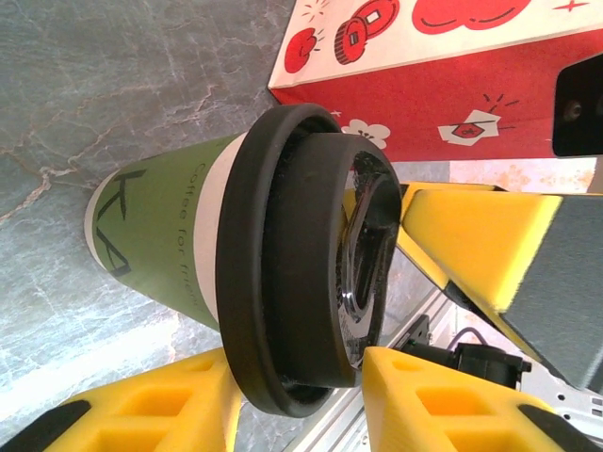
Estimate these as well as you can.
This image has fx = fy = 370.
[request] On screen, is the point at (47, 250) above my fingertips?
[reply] Yes.
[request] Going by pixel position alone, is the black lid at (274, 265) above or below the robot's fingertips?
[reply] Above.
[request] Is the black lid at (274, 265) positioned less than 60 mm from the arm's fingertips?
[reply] Yes.
